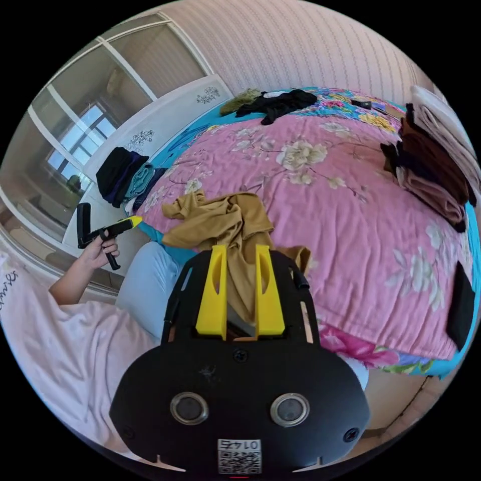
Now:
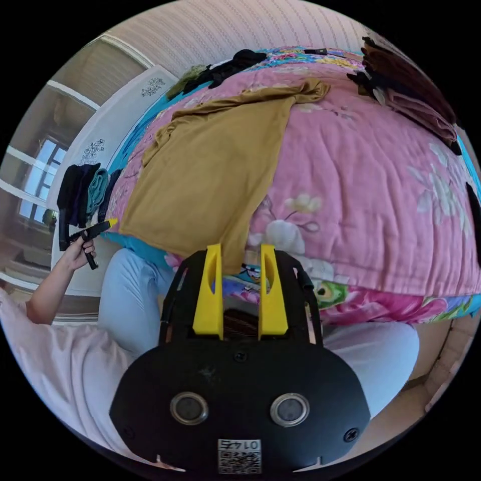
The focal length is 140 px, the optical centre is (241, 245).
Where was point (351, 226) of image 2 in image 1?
[331, 284]
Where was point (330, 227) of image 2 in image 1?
[318, 281]
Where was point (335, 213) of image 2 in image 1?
[324, 274]
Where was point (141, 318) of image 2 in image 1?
[159, 304]
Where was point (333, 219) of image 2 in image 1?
[322, 277]
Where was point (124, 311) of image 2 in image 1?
[147, 295]
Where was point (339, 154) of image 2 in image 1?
[342, 232]
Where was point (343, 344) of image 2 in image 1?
hidden
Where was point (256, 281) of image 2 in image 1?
hidden
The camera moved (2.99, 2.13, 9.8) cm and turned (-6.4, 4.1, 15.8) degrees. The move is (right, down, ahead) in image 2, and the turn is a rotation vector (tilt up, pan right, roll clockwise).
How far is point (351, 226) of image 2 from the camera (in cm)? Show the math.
Match in image 1: (331, 284)
Lens distortion: too large to triangulate
Depth by eye ≈ 12.5 cm
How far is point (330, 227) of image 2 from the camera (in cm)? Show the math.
Match in image 1: (318, 281)
Lens distortion: too large to triangulate
Depth by eye ≈ 13.5 cm
